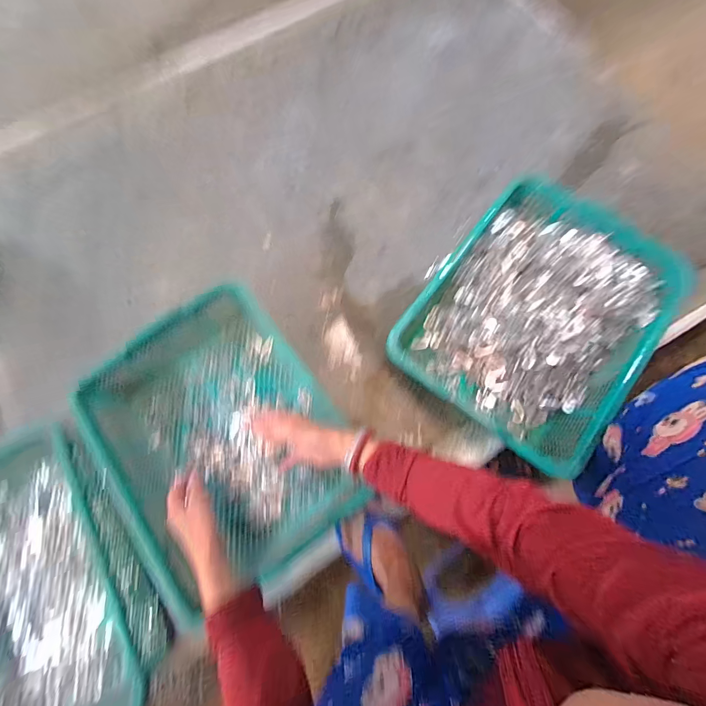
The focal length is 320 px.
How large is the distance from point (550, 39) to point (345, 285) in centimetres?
88.6

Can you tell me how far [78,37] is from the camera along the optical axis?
1.152 meters

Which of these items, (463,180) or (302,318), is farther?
(463,180)

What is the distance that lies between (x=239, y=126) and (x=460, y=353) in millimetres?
882

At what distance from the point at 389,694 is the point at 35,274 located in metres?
1.132

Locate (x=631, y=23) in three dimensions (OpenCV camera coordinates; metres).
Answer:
(1.037, -1.224, 1.205)

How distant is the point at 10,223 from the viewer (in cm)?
83.7

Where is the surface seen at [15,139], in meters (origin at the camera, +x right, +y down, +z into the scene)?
(-0.899, -0.568, 0.863)

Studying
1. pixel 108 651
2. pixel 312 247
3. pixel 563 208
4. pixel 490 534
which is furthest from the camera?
pixel 312 247

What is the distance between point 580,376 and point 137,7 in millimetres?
2074

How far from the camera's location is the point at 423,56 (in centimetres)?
88.0

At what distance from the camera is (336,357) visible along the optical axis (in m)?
0.698

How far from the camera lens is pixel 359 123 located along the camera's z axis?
894mm

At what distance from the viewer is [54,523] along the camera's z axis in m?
0.601

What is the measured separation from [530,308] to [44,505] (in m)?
0.996

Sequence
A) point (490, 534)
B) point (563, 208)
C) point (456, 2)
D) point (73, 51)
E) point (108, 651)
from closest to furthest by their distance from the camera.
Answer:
point (490, 534) < point (108, 651) < point (563, 208) < point (456, 2) < point (73, 51)

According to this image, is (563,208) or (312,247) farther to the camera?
(312,247)

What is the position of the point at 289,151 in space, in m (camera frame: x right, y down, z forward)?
(-0.175, -0.558, 0.899)

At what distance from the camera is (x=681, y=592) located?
18.2 centimetres

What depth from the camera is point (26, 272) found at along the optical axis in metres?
0.827

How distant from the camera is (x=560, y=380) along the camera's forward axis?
0.622 meters

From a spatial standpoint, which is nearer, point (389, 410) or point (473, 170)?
point (389, 410)

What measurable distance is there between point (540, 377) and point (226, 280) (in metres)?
0.719
